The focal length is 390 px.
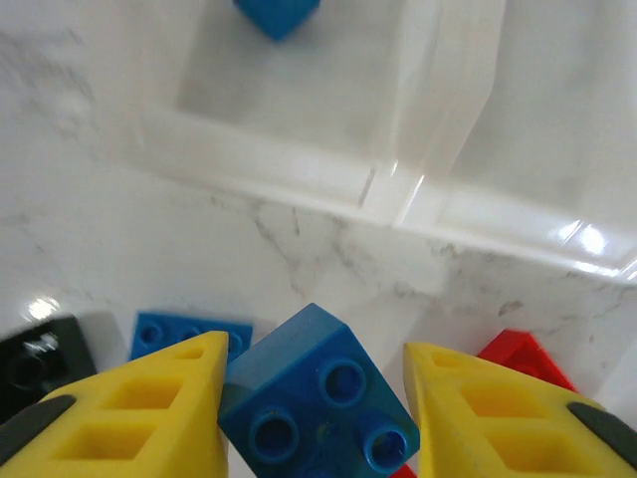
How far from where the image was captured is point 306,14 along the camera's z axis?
0.626 feet

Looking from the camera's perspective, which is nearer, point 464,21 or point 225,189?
point 464,21

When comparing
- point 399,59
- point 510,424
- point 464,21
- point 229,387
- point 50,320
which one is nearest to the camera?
point 510,424

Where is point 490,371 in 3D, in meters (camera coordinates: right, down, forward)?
(0.033, 0.026, 0.074)

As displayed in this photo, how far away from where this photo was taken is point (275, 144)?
14.8 centimetres

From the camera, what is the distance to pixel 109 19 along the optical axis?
123mm

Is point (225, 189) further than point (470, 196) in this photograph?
Yes

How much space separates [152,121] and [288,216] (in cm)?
7.4

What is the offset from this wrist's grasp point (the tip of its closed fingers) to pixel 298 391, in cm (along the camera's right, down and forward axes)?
(-0.5, 0.2, -1.6)

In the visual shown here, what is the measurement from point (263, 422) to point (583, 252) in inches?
6.38

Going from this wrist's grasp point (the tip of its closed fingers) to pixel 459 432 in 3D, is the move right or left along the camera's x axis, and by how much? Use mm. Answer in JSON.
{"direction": "right", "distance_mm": 21}

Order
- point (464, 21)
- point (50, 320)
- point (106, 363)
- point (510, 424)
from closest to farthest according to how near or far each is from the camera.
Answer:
point (510, 424)
point (464, 21)
point (50, 320)
point (106, 363)

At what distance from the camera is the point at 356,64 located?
0.672ft

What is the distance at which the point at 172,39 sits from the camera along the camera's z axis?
0.193m

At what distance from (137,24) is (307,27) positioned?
96mm

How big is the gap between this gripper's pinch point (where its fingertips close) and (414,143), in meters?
0.085

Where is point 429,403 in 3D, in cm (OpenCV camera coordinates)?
(2.2, 3.2, 7.6)

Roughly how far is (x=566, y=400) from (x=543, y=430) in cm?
1.0

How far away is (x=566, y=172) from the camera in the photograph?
212 mm

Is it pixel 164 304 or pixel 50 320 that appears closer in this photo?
pixel 50 320

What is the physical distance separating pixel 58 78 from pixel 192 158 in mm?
94

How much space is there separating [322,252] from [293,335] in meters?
0.098

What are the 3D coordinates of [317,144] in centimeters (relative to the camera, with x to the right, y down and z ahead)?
(0.0, -4.6, 19.6)

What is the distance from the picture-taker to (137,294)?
0.177 metres

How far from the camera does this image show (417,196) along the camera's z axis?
0.155m

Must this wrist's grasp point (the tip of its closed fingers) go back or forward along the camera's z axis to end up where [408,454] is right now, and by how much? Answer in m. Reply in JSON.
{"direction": "back", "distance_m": 0.017}

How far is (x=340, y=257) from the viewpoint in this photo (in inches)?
7.55
